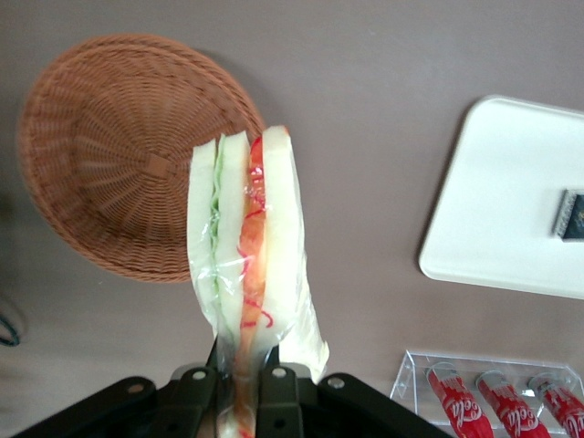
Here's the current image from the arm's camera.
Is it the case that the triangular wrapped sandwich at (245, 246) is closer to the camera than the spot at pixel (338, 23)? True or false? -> True.
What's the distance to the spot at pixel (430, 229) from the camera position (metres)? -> 0.513 m.
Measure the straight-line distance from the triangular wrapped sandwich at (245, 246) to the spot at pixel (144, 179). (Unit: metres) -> 0.373 m or so.
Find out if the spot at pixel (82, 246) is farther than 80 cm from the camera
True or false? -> False.
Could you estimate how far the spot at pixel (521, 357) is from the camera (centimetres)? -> Approximately 62.1 cm.
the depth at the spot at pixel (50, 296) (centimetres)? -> Roughly 53.1 cm from the viewpoint.
